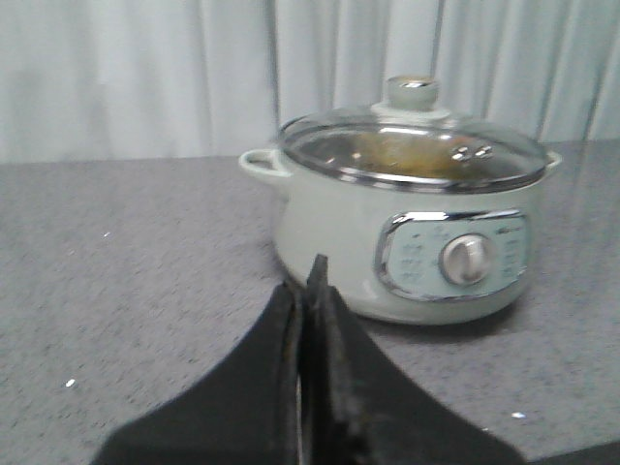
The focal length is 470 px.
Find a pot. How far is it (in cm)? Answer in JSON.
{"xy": [408, 243], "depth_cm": 34.3}
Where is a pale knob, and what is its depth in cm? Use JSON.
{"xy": [412, 93], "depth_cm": 40.7}
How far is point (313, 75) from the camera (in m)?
0.805
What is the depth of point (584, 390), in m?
0.344
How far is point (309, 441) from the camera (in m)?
0.098
